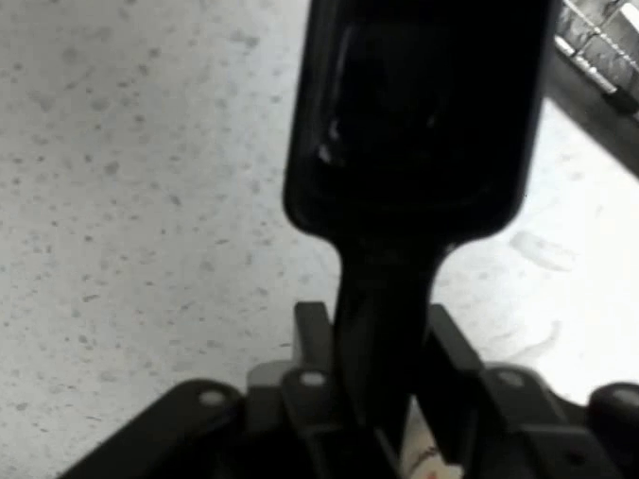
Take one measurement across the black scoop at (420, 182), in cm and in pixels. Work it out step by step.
Real span ≈ 4.4 cm
Endpoints: (288, 160), (521, 199)
Apparent span = sqrt((521 - 288)^2 + (199 - 160)^2) = 236 px
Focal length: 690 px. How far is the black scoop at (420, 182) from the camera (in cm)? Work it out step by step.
Distance = focal length * real span / apparent span = 690 * 4.4 / 236 = 12.9 cm
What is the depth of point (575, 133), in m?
0.189
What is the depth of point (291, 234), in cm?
20.5
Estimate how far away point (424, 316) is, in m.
0.151
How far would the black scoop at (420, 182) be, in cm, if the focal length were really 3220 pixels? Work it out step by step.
Distance = focal length * real span / apparent span = 3220 * 4.4 / 236 = 60.0 cm
